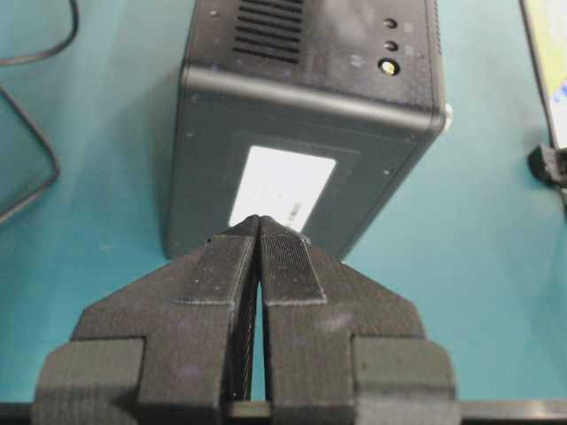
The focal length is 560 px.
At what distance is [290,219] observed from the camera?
1.066 feet

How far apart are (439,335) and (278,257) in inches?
13.10

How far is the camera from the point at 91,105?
1.455ft

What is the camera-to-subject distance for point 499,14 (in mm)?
599

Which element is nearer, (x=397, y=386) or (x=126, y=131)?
(x=397, y=386)

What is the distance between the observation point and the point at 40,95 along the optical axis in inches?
17.27

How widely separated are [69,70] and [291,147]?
0.883ft

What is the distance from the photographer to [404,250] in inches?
17.38

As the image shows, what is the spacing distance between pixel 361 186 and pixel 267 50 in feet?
0.289

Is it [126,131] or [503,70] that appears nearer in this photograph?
[126,131]

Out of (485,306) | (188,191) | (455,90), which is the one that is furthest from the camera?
(455,90)

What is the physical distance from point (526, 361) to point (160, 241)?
28.4 cm

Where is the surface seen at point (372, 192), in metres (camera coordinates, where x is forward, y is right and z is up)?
(0.296, 0.052, 0.009)

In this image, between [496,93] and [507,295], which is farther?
[496,93]

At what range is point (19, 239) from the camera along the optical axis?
1.257ft

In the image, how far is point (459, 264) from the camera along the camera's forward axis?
0.445 metres

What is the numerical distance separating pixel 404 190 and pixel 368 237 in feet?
0.191

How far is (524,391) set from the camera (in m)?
0.406

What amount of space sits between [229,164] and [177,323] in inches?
7.93

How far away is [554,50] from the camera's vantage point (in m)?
0.580

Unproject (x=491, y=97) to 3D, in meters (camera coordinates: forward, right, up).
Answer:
(0.538, 0.209, 0.107)

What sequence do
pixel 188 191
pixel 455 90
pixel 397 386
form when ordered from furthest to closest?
pixel 455 90
pixel 188 191
pixel 397 386

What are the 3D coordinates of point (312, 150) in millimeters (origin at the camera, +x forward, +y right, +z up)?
(267, 19, 28)
